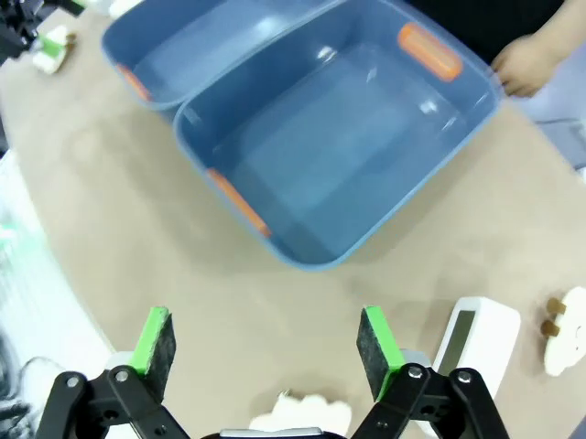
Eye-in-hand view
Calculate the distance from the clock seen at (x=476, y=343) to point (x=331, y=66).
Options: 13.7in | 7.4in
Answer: 13.7in
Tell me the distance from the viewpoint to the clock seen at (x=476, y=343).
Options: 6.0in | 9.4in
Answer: 9.4in
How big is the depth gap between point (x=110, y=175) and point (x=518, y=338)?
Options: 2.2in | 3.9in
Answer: 3.9in
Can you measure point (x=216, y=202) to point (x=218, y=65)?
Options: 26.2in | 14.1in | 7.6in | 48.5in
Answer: 7.6in
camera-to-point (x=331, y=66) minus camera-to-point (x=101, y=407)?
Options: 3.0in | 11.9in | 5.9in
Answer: 11.9in
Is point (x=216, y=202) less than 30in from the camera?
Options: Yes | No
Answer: Yes
